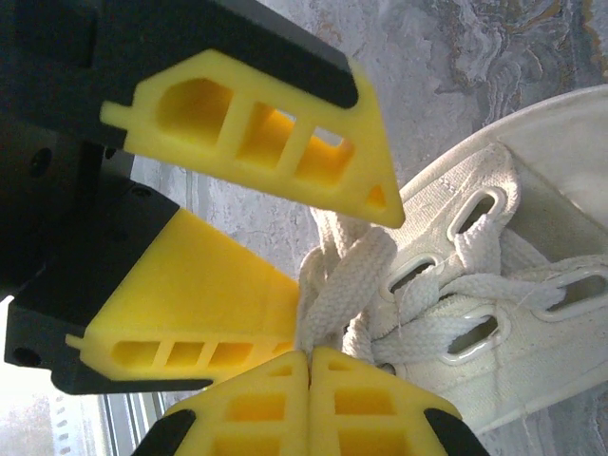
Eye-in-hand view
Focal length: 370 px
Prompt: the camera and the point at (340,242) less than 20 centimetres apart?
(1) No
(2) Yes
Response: 2

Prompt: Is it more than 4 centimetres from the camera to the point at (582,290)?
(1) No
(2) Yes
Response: 2

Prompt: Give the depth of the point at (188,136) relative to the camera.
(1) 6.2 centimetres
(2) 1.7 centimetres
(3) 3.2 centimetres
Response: 1

